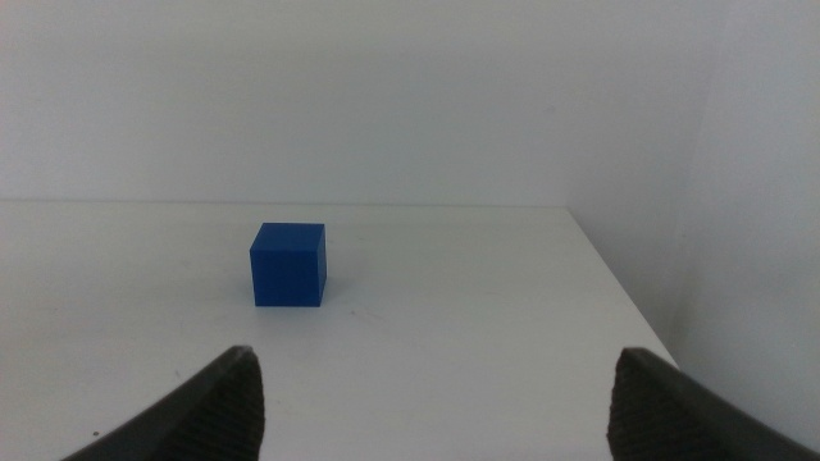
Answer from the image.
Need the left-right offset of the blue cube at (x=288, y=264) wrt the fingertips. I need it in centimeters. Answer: left by 10.2 cm
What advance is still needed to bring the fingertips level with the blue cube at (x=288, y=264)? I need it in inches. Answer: 12.2 in
